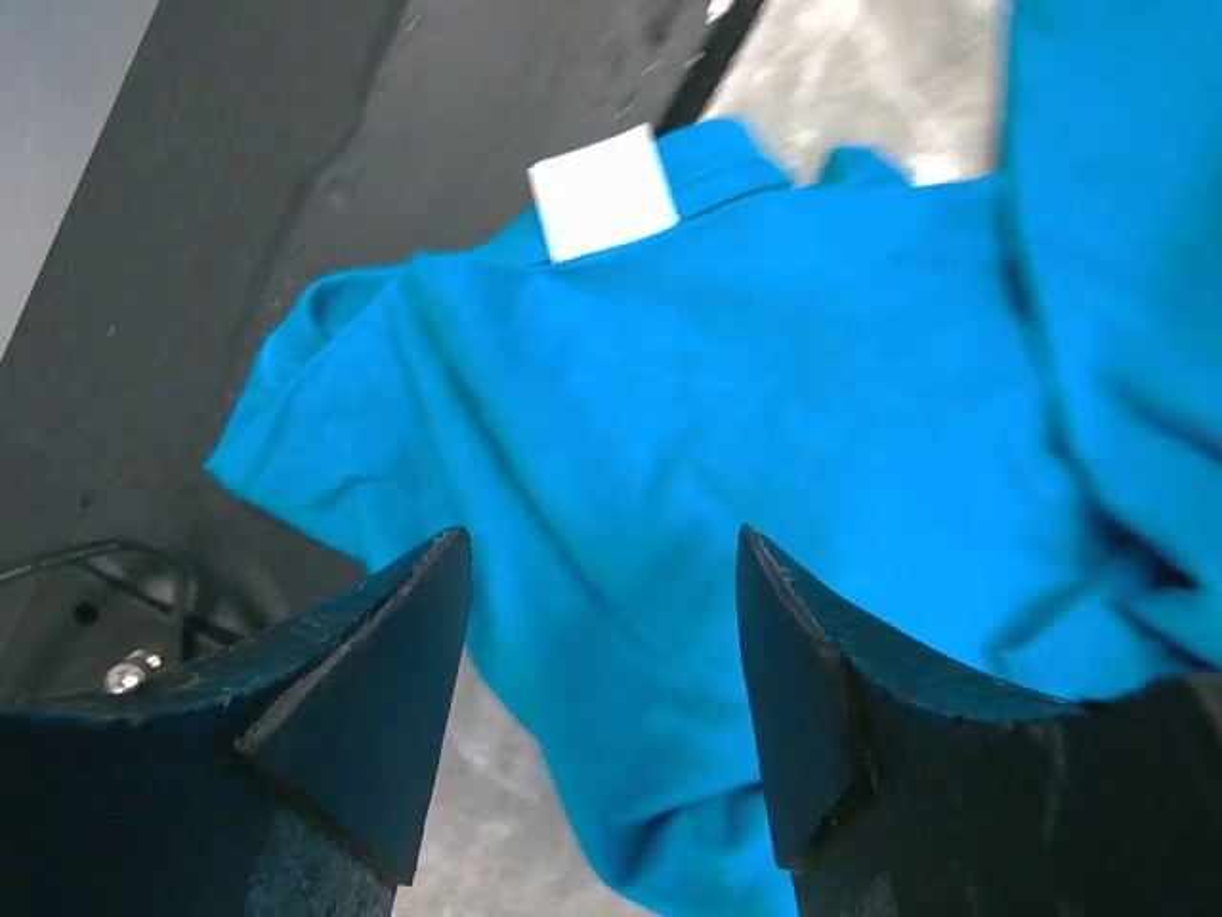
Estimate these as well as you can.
Give the position of the small white label in the camera frame (x right, y down, z forward), in centimeters.
=> [-0.5, -5.4, 16.0]
